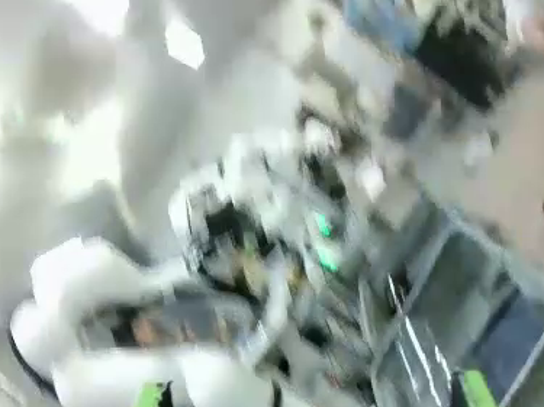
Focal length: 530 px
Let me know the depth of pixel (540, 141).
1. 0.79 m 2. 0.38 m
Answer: 1.
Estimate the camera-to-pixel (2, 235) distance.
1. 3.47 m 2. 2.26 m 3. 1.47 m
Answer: 1.
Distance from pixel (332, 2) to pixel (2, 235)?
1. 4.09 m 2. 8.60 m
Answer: 1.
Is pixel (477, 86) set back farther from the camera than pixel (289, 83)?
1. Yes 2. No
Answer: 2.
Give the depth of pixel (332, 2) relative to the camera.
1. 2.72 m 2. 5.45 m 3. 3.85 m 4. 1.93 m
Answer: 2.
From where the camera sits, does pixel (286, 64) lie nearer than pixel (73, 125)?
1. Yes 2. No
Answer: 2.
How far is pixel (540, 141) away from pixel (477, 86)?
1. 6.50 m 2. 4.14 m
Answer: 2.
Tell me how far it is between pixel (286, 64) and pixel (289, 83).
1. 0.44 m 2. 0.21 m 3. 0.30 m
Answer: 2.
